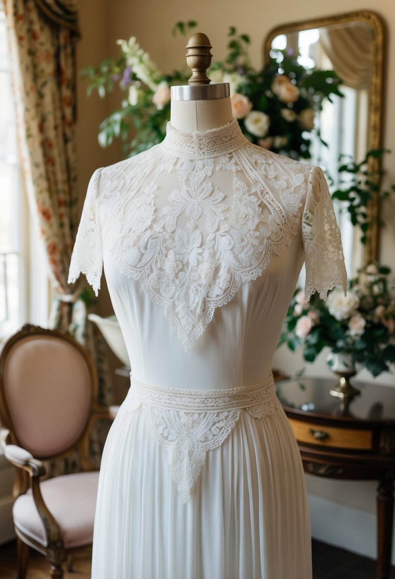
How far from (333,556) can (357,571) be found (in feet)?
0.50

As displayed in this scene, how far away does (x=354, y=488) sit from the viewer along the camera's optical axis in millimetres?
2938

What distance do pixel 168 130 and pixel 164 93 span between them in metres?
1.23

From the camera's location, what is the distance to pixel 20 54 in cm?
281

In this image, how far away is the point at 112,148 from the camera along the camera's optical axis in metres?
3.57

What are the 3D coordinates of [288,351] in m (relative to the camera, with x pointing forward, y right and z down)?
(3.10, 0.45, 0.31)

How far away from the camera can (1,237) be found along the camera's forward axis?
10.1 ft

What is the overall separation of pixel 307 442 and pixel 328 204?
128 cm

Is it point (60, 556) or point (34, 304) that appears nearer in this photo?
point (60, 556)

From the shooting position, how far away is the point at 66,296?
310cm

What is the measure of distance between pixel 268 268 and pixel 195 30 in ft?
7.66

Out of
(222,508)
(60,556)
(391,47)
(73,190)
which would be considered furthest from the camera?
(73,190)

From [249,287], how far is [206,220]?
0.17 m

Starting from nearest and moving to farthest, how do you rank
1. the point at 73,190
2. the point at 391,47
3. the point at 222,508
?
the point at 222,508, the point at 391,47, the point at 73,190

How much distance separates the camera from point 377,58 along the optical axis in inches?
103

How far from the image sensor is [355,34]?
2656 mm

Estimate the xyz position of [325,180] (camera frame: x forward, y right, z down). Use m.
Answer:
(1.38, 0.28, -0.24)

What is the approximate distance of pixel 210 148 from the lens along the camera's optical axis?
1348 millimetres

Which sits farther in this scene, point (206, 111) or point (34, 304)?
point (34, 304)

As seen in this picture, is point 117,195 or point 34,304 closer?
point 117,195

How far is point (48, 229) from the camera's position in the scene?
117 inches

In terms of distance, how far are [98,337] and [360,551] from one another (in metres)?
1.66

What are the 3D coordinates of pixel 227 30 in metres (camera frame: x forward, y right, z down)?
(3.03, 0.15, -1.27)
